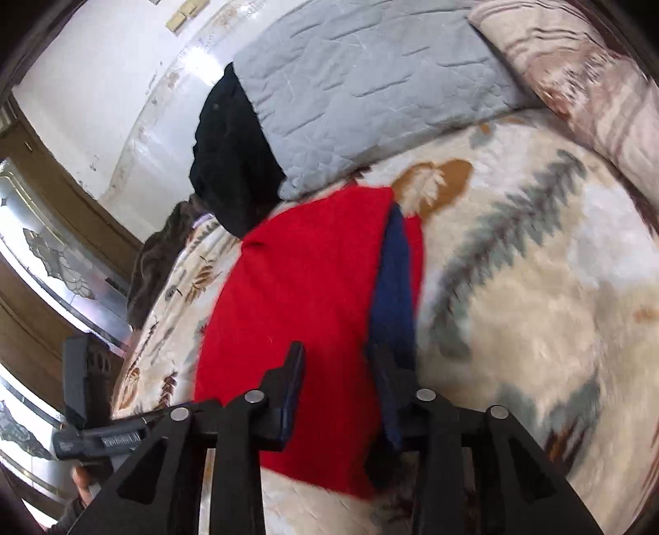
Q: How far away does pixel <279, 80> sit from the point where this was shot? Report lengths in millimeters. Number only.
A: 313
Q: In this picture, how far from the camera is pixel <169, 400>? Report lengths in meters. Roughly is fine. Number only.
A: 0.30
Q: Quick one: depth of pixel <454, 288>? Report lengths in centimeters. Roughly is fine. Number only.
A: 16
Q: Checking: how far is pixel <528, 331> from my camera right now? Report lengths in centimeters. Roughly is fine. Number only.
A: 11
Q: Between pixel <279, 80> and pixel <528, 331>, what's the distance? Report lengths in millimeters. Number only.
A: 459
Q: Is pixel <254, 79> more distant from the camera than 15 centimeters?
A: yes
